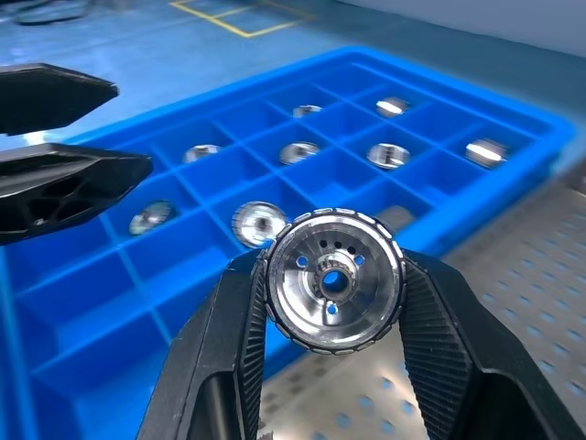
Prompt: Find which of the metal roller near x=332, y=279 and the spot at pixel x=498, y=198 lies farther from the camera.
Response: My answer is the spot at pixel x=498, y=198.

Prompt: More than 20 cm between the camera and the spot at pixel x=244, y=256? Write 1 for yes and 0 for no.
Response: 0

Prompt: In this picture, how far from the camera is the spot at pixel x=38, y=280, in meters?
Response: Maybe 0.219 m.

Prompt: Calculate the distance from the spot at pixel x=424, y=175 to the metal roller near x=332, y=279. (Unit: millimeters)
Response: Just about 213 mm.

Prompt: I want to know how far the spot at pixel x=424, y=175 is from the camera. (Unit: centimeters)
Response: Roughly 27.6 cm.

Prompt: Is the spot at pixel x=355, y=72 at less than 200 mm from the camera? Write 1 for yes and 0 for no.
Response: 0

